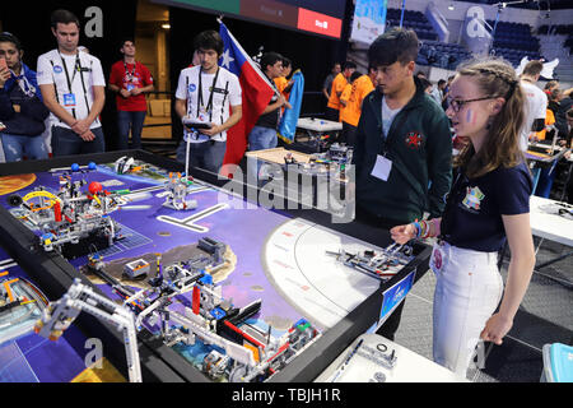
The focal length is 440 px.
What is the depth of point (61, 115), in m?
2.364
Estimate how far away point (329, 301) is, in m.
1.250
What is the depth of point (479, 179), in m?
1.147
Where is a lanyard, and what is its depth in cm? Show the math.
Position in the image: (210, 97)
Edge pixels: (209, 120), (217, 68)
Size in pixels = sqrt((217 - 209)**2 + (120 - 68)**2) = 53 px
True size ~ 29.9 cm
Depth = focal length * true size / size in pixels = 440 * 29.9 / 53 = 248.2 cm
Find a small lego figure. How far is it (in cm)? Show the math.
Position in the image: (178, 193)
Edge pixels: (171, 174), (183, 209)
Size in pixels = sqrt((183 - 171)**2 + (209 - 174)**2) = 37 px
True size ~ 15.4 cm
Depth = focal length * true size / size in pixels = 440 * 15.4 / 37 = 183.1 cm
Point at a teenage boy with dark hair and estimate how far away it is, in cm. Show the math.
Position in the image: (399, 145)
Edge pixels: (391, 337), (399, 28)
Size in pixels = sqrt((399 - 391)**2 + (337 - 28)**2) = 309 px
True size ~ 113.3 cm
Depth = focal length * true size / size in pixels = 440 * 113.3 / 309 = 161.3 cm
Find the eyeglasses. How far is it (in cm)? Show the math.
Position in the image: (462, 102)
Edge pixels: (448, 105), (495, 97)
Size in pixels = sqrt((495 - 448)**2 + (105 - 97)**2) = 48 px
True size ~ 12.9 cm
Depth = focal length * true size / size in pixels = 440 * 12.9 / 48 = 118.2 cm
